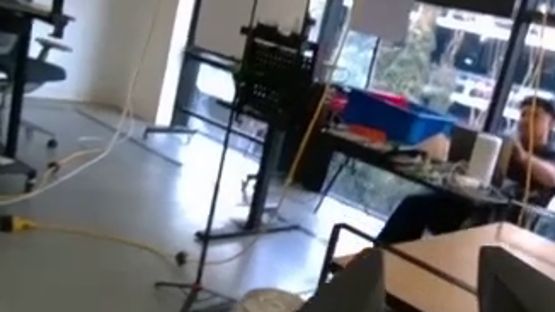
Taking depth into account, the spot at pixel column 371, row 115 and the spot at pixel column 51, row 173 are 1.99 metres apart.
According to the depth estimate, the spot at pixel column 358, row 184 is 4.15 metres from the camera.
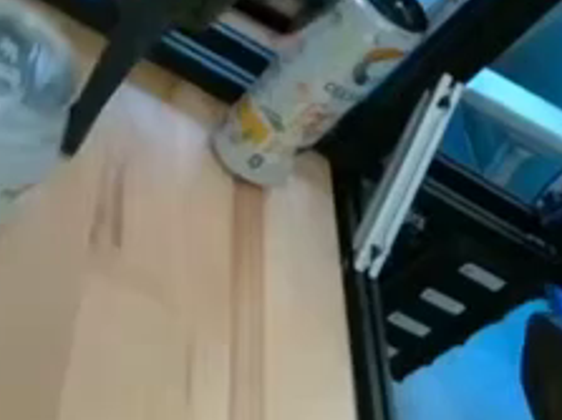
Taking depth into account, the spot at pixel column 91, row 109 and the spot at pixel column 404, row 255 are 0.49 metres apart.
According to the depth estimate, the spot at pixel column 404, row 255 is 0.72 metres from the camera.
